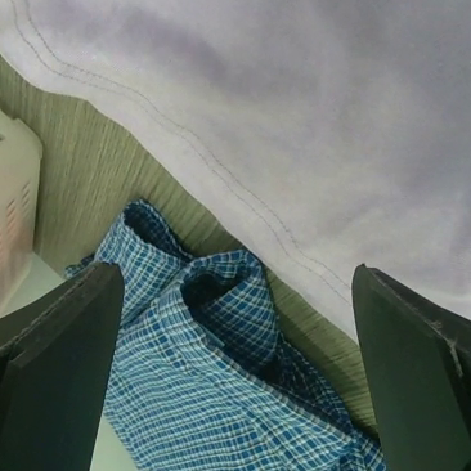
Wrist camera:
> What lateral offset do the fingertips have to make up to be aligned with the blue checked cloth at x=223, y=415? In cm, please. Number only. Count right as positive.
-1.1
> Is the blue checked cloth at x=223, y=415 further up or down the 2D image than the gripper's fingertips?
down
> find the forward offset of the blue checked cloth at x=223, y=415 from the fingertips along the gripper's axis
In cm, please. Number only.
1.1
